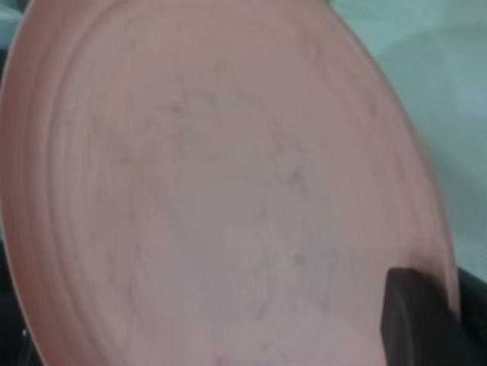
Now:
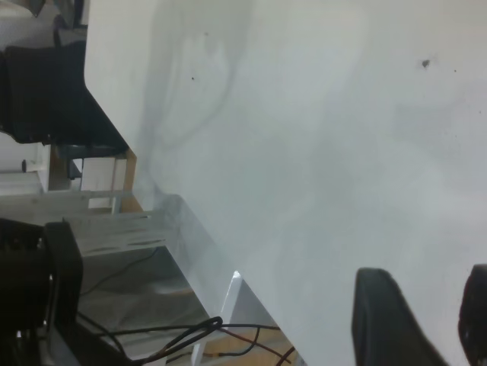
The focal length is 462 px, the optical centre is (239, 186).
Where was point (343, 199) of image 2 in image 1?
hidden
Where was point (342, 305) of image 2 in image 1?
out of view
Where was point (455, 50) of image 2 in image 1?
out of view
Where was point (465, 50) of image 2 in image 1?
out of view
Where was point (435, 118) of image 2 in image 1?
out of view
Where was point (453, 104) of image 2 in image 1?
out of view
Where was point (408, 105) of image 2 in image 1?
out of view
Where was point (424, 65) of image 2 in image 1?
out of view
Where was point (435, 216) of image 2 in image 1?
out of view
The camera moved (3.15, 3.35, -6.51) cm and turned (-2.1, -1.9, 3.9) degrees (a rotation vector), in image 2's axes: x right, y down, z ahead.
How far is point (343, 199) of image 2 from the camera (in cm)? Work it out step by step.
In image 1: hidden, so can't triangulate
Estimated depth ≈ 32.5 cm
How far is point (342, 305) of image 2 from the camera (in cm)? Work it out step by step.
In image 1: out of view, so can't triangulate
Estimated depth ≈ 33.0 cm
